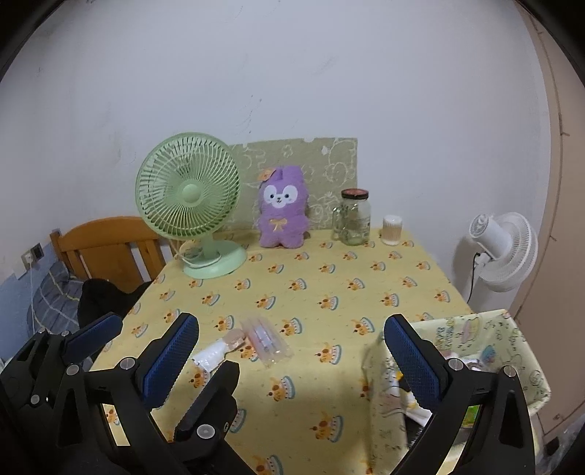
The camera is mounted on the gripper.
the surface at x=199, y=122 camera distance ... 21.7 inches
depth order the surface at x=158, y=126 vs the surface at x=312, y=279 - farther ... The surface at x=158, y=126
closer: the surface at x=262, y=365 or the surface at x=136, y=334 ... The surface at x=262, y=365
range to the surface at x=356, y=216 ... 21.9 inches
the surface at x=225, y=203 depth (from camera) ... 17.2 inches
